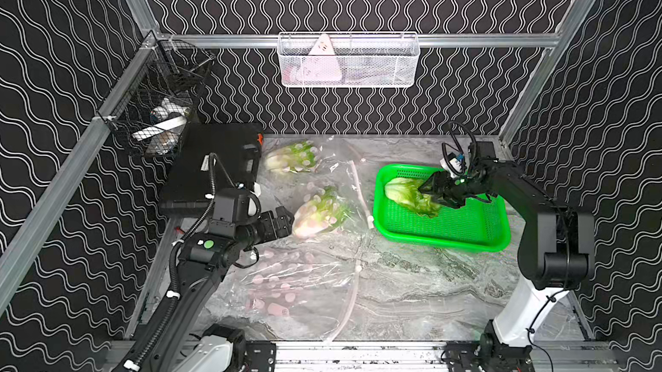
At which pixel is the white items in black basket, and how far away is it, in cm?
(164, 130), 73.7 cm
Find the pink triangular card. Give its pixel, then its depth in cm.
(314, 69), 89.3 cm
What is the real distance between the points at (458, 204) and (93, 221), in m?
0.893
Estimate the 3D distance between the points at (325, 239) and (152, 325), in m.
0.567
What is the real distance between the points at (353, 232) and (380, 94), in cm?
51.6
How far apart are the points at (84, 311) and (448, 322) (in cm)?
84.7
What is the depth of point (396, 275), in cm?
89.7
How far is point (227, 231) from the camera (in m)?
0.585
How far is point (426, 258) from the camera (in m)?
0.928
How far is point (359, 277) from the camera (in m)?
0.877
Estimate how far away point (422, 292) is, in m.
0.868
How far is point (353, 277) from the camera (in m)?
0.880
